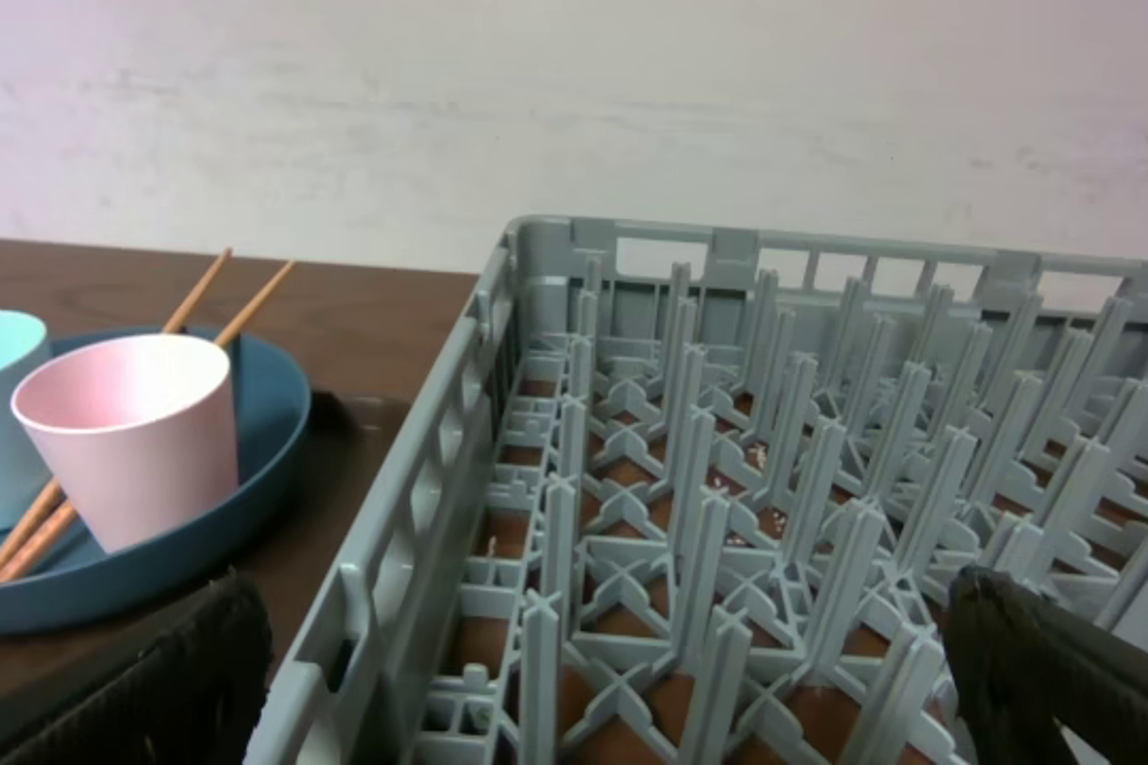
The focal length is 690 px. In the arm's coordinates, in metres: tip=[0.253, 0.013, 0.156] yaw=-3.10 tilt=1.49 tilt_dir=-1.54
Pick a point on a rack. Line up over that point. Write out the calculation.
Rack: at (811, 489)
Where the gripper would land: below the image
Gap right in the image ≈ 0.099 m
Gap up in the image ≈ 0.175 m
Image right, in the arm's axes = (cos(yaw), sin(yaw)) = (cos(-3.10), sin(-3.10)) = (-0.999, -0.042)
Image up, in the arm's axes = (-sin(yaw), cos(yaw)) = (0.042, -0.999)
Move = gap right · image right + gap up · image up = 0.099 · (-0.999, -0.042) + 0.175 · (0.042, -0.999) = (-0.092, -0.179) m
New position = tip + move = (0.253, 0.013) + (-0.092, -0.179) = (0.161, -0.166) m
Length of the move = √((-0.092)² + (-0.179)²) = 0.201 m
Lined up to begin with (within 0.02 m)? 0.201 ≥ 0.02, so no
